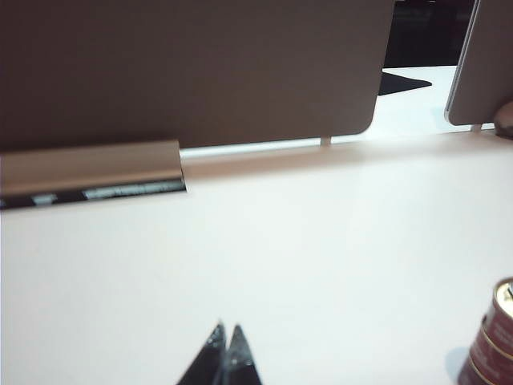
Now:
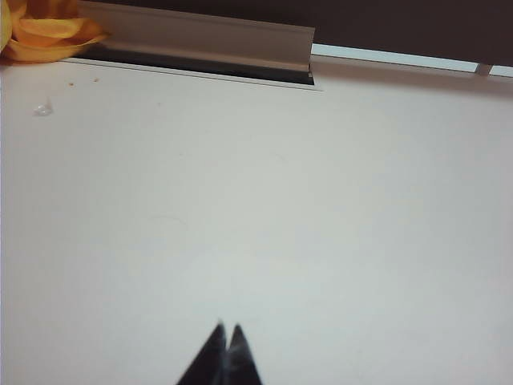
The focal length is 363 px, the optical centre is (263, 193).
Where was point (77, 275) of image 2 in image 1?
out of view
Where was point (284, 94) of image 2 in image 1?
[161, 207]
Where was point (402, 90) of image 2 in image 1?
[262, 177]
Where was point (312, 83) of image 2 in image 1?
[184, 189]
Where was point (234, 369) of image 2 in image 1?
on the gripper
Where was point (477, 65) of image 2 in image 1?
[320, 139]
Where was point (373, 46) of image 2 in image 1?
[234, 142]
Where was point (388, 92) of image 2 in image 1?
[251, 183]
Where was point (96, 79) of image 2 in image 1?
out of view
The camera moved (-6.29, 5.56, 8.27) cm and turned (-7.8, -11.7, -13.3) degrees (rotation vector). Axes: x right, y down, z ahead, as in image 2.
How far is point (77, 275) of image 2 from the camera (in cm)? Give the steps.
Match in image 1: out of view, so can't triangulate
Depth ≈ 23.6 cm
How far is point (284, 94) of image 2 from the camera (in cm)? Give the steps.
Match in image 1: (161, 207)
Lens distortion: small
Corrected for the turn = (161, 207) rotated by (7.8, 11.7, 13.3) degrees = (242, 143)
Disparity in y = 143 − 94 = 49 px
Pixels from centre = 143 − 193 = -50 px
Depth = (focal length × move down − pixels from centre × move ahead) ÷ disparity = (363 × 5.56 − (-50) × 8.27) ÷ 49 = (2018.28 − (-413.5)) ÷ 49 = 2431.78 ÷ 49 = 49.6 cm
